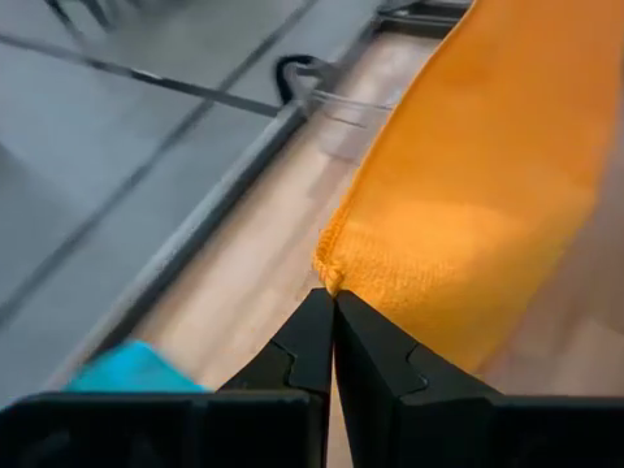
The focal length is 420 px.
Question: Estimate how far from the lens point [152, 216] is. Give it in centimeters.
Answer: Looks like 176.0 centimeters.

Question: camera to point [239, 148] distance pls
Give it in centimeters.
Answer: The depth is 187.6 centimeters.

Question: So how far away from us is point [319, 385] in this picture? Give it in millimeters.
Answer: Point [319, 385] sits about 60 millimeters away.

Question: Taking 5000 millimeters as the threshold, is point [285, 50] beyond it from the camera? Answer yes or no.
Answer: No

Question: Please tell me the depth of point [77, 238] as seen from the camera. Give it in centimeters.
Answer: It's about 179.6 centimeters away.

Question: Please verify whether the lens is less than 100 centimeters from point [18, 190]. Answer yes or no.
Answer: No

